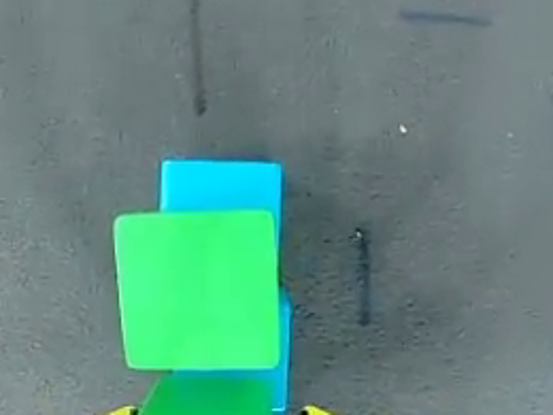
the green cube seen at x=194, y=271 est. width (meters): 0.029
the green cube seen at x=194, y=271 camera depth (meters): 0.080
